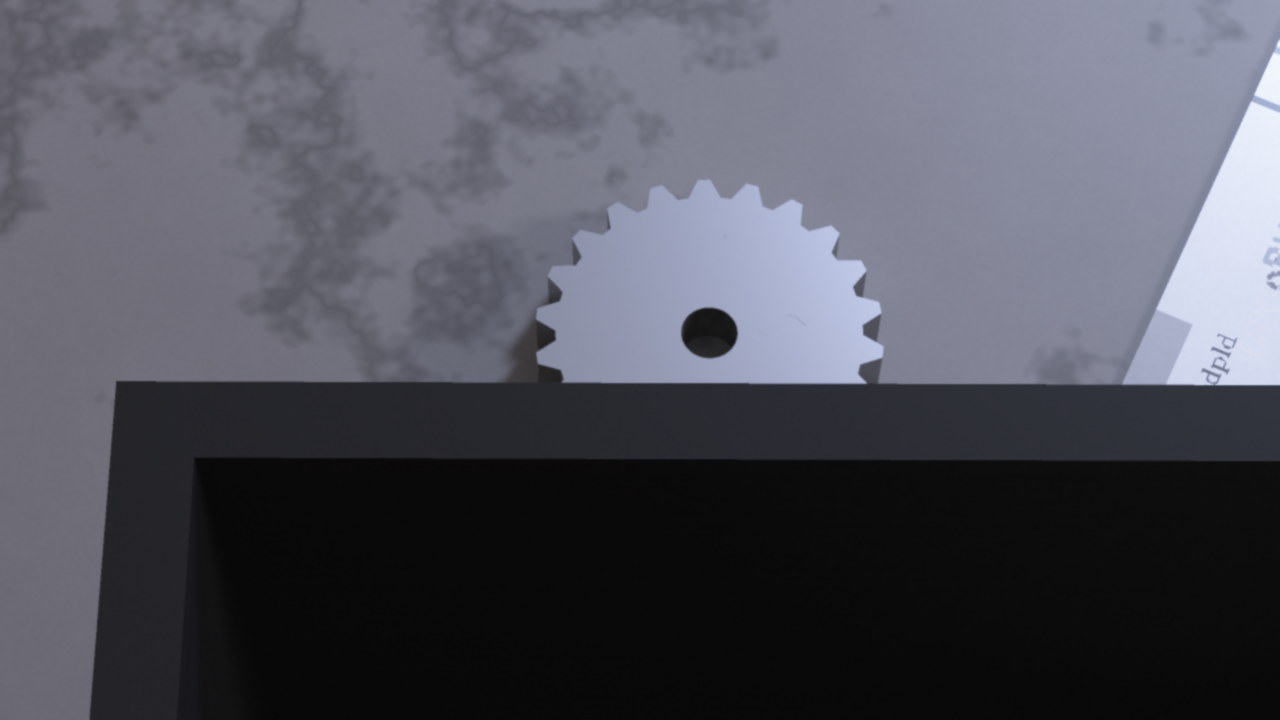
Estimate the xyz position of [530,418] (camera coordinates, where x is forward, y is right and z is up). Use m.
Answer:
(0.347, -0.012, -0.006)

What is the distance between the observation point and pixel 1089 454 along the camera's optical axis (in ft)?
1.134

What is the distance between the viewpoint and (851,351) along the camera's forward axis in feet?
1.552

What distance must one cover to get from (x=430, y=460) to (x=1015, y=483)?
0.210ft

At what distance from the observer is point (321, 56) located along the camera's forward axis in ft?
1.660

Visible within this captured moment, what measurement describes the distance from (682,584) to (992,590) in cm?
3.7

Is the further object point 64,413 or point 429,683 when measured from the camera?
point 64,413

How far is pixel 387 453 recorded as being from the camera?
34.5 cm

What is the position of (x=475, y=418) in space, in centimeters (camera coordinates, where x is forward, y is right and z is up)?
(34.7, -1.8, -0.6)

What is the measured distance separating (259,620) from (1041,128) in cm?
17.0

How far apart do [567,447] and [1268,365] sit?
171mm

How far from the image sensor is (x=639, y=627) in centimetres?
39.1

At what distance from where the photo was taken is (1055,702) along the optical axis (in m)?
0.416

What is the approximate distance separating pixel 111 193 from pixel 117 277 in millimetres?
15

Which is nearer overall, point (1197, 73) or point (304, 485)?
point (304, 485)

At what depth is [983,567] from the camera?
37.3cm

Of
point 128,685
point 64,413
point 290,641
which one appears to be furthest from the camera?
point 64,413

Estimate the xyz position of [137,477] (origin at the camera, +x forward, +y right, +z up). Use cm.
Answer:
(34.4, -5.4, -1.3)

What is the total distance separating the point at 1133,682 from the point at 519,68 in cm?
15.4

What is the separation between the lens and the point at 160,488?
1.127ft

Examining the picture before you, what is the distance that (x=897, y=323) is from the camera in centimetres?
48.6

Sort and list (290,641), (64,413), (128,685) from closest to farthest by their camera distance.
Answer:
(128,685) → (290,641) → (64,413)

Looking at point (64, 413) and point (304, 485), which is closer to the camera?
point (304, 485)
